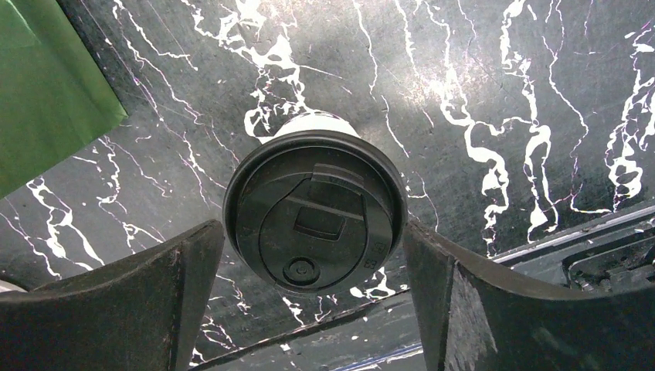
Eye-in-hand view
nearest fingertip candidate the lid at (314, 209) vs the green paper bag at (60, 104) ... the lid
